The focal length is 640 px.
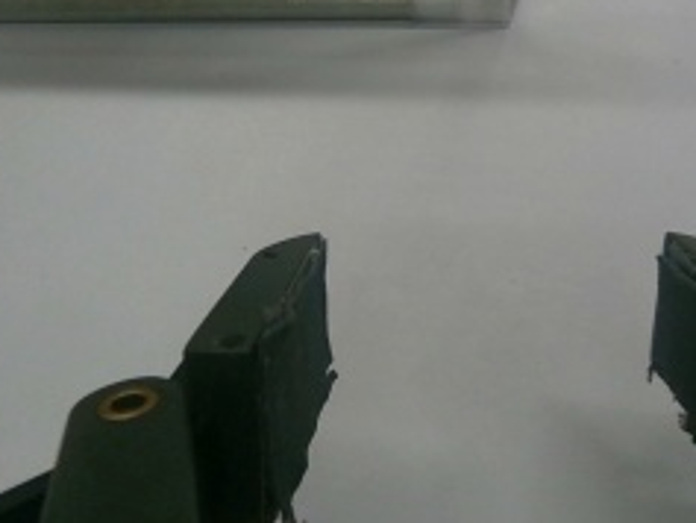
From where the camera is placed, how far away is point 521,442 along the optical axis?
126 mm

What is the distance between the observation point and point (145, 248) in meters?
0.187

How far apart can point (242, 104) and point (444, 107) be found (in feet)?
0.228

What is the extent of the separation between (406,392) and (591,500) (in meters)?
0.044

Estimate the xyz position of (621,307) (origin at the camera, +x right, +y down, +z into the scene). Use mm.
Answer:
(62, 10, 138)

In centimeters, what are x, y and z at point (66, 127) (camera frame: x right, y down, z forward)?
(-9.6, -4.6, 23.4)

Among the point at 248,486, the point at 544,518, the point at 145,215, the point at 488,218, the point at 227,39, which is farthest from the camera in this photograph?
the point at 227,39

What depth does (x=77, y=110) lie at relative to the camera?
0.785 feet

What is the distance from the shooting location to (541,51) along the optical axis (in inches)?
7.87

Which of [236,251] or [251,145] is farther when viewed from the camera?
[251,145]

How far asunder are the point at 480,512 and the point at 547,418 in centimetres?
2.3

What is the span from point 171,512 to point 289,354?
2.8 centimetres

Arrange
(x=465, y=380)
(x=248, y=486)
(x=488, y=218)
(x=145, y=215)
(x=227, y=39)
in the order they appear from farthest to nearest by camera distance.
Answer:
(x=227, y=39) > (x=145, y=215) > (x=488, y=218) > (x=465, y=380) > (x=248, y=486)

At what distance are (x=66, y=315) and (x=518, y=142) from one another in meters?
0.130

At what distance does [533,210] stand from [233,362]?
11.1 cm

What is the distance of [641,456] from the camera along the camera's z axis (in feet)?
0.386

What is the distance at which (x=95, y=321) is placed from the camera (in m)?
0.174

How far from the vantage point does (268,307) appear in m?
0.080

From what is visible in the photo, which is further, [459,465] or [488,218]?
[488,218]

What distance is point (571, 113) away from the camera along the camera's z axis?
18.0 cm

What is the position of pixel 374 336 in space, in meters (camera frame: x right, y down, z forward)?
(0.007, 0.017, 0.150)

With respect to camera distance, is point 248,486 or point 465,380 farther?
point 465,380

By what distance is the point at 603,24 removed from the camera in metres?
0.201
